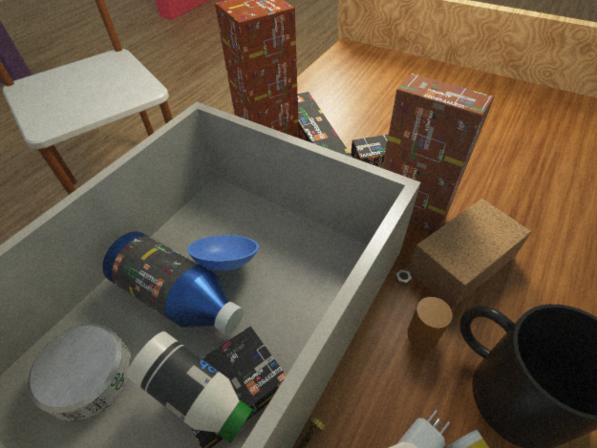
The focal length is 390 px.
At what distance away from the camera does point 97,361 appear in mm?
364

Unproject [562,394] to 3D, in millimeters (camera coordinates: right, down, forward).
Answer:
(250, 161, 367)

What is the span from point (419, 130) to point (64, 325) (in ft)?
1.451

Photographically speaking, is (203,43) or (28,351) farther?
(203,43)

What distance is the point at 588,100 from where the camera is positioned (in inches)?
26.91

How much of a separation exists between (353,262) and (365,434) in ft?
0.617

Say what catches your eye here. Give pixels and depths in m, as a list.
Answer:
- box [261, 59]: 0.485 m
- cylinder [429, 323]: 0.366 m
- can [79, 373]: 0.357 m
- bowl [223, 251]: 0.466 m

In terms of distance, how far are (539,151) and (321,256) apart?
395mm

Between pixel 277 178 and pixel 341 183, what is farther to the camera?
pixel 277 178

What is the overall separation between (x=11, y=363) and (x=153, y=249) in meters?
0.184

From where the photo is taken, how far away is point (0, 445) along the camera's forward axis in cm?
34.3

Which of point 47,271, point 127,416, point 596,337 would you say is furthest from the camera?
point 47,271

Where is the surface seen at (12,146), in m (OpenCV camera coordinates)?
(-1.361, -0.369, 1.838)

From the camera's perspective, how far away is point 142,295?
399 mm

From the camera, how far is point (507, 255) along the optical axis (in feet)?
1.423

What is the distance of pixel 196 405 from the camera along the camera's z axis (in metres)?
0.303

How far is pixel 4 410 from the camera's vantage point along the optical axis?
371 millimetres

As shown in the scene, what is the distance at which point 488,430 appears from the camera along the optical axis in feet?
1.155
